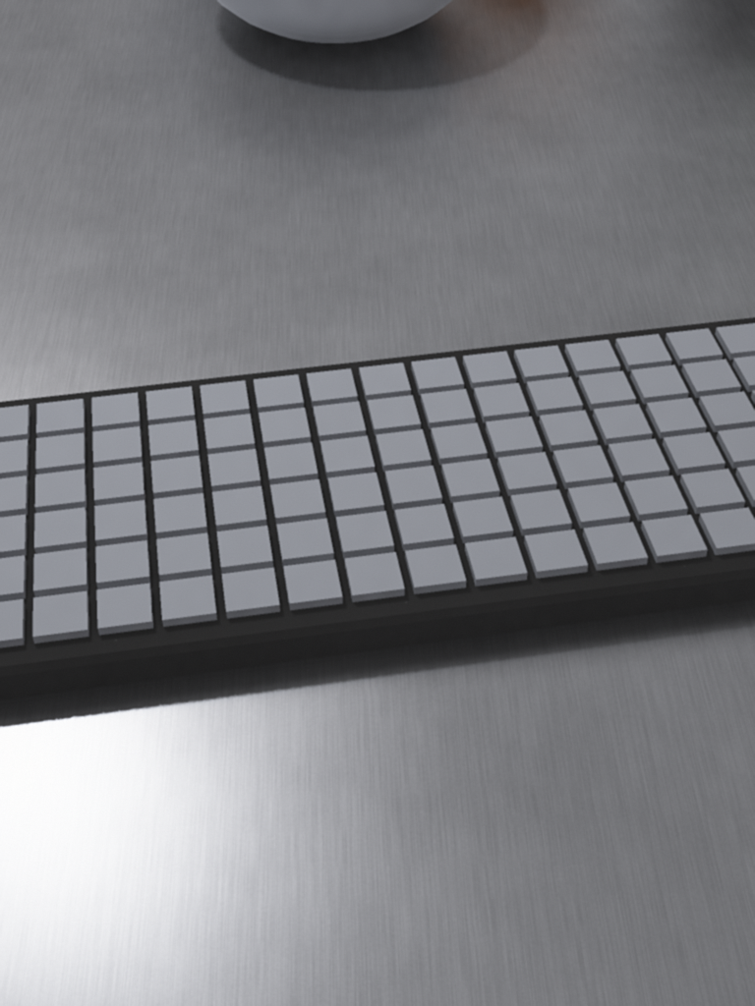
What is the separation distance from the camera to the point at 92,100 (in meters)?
0.707

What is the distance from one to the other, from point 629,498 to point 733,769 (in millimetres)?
100

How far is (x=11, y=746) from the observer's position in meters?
0.417

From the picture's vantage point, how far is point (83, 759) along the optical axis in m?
0.413

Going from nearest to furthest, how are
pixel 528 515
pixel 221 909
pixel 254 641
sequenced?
pixel 221 909 → pixel 254 641 → pixel 528 515

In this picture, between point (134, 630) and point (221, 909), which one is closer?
point (221, 909)

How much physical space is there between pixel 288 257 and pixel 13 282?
113 millimetres

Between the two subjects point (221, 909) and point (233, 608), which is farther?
point (233, 608)

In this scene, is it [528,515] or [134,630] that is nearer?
[134,630]

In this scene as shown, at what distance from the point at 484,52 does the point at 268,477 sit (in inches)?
13.92

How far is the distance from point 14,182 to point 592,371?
29.3cm

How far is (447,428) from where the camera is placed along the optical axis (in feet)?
1.614

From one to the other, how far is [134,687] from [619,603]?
149 mm

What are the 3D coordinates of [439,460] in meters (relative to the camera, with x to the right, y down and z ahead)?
(0.021, -0.014, 0.481)

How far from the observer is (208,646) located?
1.401 feet

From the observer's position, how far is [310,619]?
0.432 metres

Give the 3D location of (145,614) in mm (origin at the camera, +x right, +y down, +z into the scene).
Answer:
(-69, 33, 431)

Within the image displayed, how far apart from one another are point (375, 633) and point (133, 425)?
0.125 metres

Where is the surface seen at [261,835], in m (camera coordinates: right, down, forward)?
(-0.031, 0.090, 0.393)

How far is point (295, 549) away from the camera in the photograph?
1.476 feet

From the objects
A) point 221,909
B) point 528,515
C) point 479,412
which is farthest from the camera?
point 479,412

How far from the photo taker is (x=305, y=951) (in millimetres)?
367

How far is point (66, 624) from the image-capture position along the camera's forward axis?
0.428m
